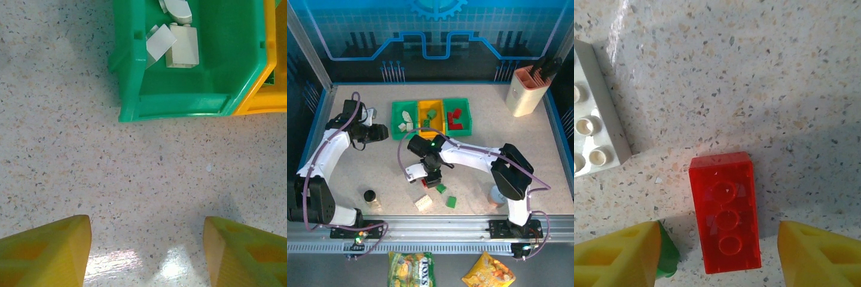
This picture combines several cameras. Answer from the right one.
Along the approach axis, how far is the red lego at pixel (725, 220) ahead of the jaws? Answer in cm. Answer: 2.5 cm
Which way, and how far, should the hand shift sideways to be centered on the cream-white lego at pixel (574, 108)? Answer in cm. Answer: left 7.2 cm
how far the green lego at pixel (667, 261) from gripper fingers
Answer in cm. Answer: 6.5 cm
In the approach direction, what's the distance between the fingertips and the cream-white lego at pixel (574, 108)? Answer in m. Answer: 0.044 m
